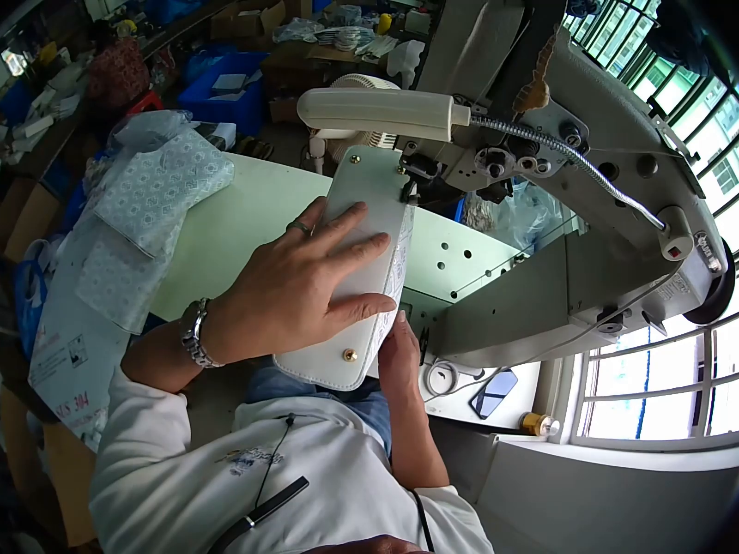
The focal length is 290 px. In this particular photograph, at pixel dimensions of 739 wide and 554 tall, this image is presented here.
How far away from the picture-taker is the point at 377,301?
0.246 metres

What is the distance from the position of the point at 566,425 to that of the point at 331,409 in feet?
2.149

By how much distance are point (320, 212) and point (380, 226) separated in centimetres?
6.3

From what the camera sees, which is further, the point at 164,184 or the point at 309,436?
the point at 164,184

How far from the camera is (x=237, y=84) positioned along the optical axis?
1596mm

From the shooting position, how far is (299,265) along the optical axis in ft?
0.693

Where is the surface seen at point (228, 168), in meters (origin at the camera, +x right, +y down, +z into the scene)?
(-0.392, -0.309, 0.690)

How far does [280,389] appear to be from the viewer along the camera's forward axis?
59.2 cm

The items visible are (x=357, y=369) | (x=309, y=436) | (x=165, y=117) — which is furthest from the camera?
(x=165, y=117)

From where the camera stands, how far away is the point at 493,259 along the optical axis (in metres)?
0.843

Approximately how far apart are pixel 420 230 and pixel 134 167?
0.876m

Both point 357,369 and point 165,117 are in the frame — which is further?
point 165,117

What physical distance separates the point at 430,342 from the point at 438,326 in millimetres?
47

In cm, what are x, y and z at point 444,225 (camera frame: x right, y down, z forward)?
(22.9, -15.8, 84.4)

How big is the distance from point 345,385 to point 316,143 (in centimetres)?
82.4

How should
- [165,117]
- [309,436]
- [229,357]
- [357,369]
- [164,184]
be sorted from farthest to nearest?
[165,117], [164,184], [309,436], [357,369], [229,357]

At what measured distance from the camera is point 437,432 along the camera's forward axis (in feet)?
3.470

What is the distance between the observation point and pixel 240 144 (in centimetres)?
137.5

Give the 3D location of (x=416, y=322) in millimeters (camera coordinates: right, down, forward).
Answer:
(126, 119, 745)

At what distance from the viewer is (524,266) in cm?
44.8

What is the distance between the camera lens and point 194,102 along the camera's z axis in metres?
1.364

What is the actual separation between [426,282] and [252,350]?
63.5 centimetres

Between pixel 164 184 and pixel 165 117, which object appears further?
pixel 165 117
